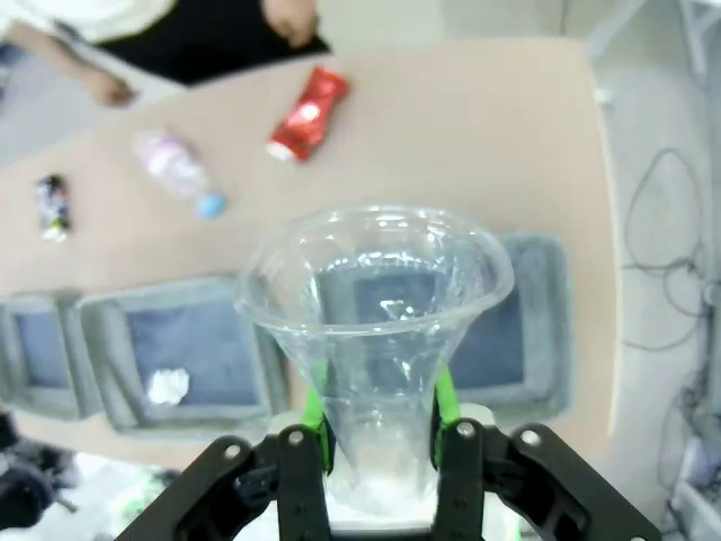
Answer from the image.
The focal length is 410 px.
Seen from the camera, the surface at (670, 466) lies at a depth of 1.285 meters.
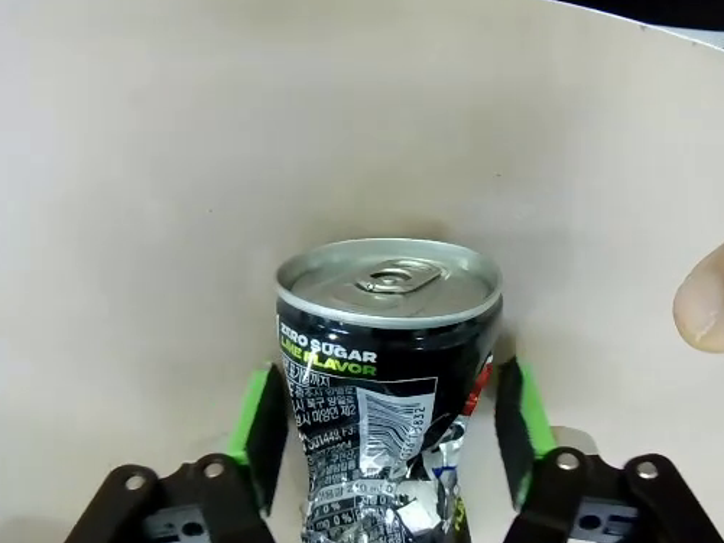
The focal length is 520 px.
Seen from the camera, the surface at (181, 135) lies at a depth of 0.130 meters.
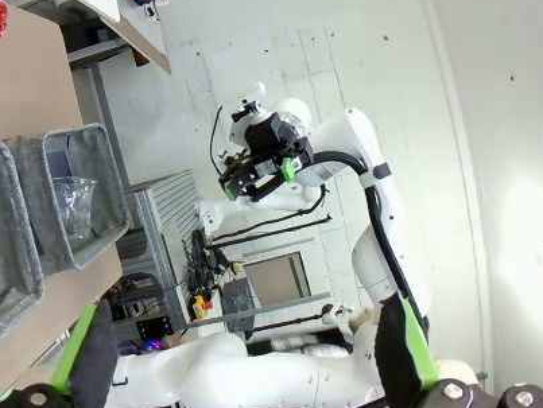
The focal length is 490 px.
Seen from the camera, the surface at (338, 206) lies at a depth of 3.479 meters.
